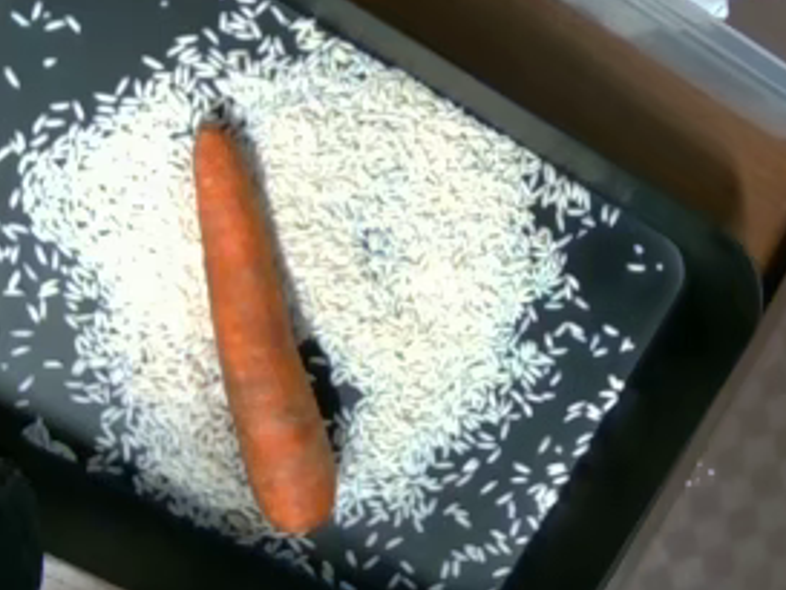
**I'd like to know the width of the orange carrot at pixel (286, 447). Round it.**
2 centimetres

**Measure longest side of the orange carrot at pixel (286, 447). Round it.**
13 centimetres

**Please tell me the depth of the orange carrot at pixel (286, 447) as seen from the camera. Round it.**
29 centimetres

